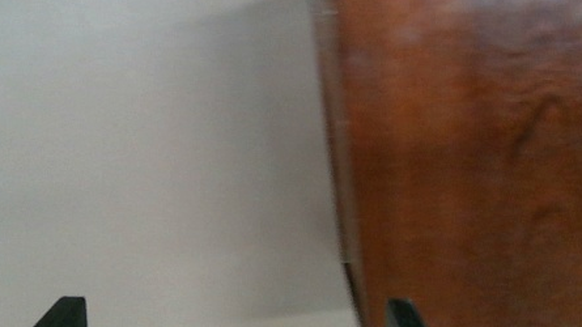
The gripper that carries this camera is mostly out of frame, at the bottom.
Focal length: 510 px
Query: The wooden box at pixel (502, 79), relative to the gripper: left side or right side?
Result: Right
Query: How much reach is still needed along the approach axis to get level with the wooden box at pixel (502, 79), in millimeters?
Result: 222 millimeters
